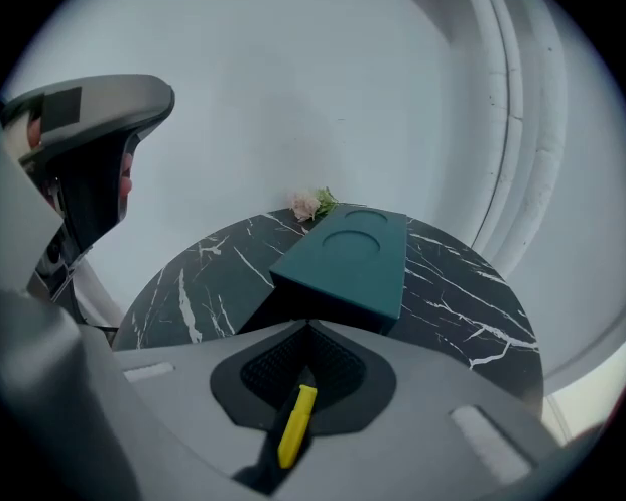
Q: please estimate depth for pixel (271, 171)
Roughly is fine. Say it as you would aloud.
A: Forty-four centimetres
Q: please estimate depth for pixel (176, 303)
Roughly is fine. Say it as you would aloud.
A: Twenty-one centimetres
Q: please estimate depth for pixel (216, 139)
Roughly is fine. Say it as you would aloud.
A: Thirty-four centimetres
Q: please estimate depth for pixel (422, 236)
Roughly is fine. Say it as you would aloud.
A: Thirty-two centimetres
